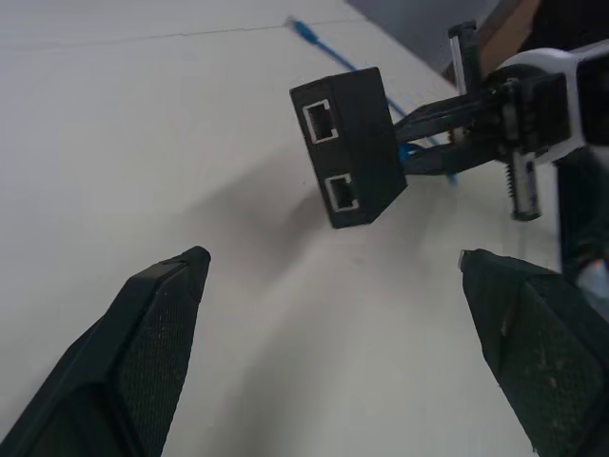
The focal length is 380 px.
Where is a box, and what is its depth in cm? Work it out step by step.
Pixel: (351, 143)
Endpoints: (332, 75), (371, 222)
Span in the image = sqrt((371 - 332)^2 + (222 - 75)^2) = 152 px
Real span: about 5.8 cm
Depth = focal length * real span / span in the image = 380 * 5.8 / 152 = 14.5 cm
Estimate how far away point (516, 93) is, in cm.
18.2
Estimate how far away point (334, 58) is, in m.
0.427
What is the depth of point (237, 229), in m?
0.195
